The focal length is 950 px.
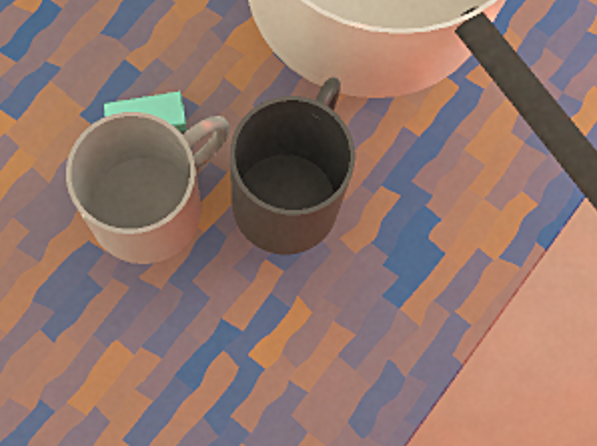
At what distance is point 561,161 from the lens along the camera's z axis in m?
0.58

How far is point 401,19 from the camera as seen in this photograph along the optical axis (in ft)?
2.42

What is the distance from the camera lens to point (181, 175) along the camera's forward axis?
69.6cm

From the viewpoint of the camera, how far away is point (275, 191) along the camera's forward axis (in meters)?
0.70

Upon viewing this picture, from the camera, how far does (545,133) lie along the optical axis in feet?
1.93

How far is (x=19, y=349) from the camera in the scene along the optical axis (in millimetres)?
661

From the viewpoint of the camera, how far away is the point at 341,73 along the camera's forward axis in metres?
0.69

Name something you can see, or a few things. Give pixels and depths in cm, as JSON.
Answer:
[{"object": "mug", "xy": [141, 183], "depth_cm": 69.3}]

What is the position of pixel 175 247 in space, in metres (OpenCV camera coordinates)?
(-0.086, 0.017, 0.666)

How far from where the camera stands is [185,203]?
23.78 inches

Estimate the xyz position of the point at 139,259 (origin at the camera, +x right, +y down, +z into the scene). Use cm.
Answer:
(-11.1, 2.5, 66.6)
